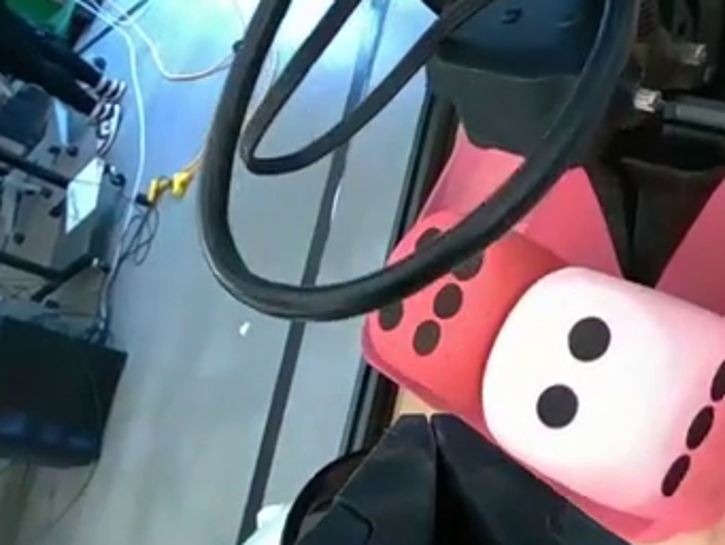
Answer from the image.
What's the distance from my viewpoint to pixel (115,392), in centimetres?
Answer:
Looks like 268.1 cm.
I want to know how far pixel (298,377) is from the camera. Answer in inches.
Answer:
It's about 75.7 in away.
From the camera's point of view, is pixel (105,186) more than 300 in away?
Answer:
No.
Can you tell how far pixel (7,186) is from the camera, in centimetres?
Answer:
Approximately 390.0 cm.
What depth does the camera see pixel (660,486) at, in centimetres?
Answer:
Its depth is about 23.0 cm.
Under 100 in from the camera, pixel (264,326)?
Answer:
Yes.
